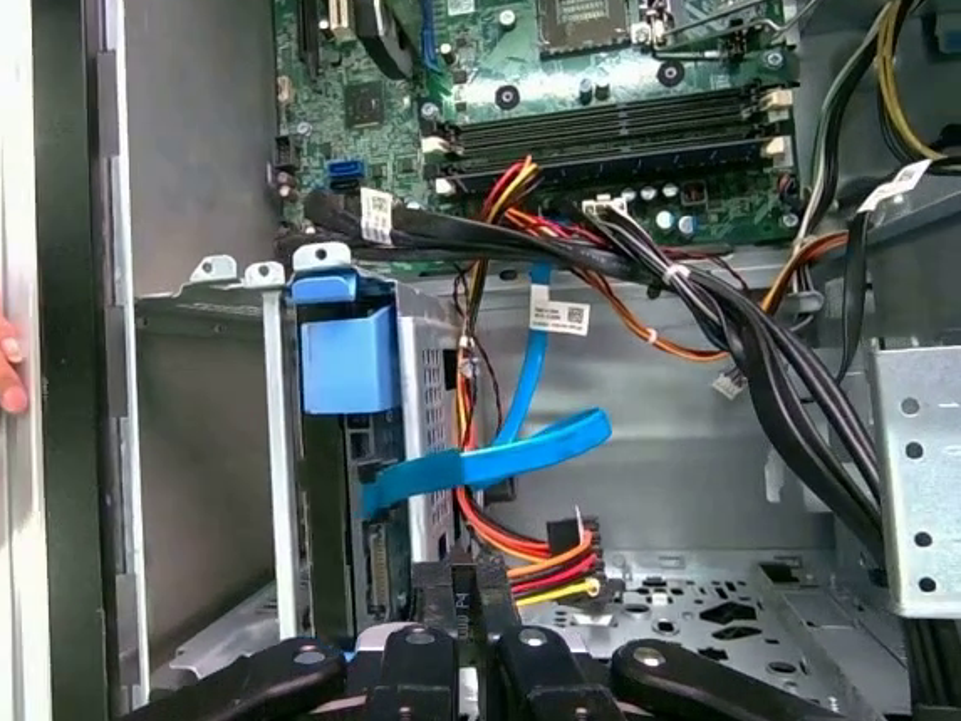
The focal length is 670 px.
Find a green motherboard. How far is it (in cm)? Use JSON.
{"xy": [527, 20], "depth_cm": 31.9}
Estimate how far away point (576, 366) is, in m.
0.323
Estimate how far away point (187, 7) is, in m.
0.273
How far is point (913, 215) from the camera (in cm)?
18.6
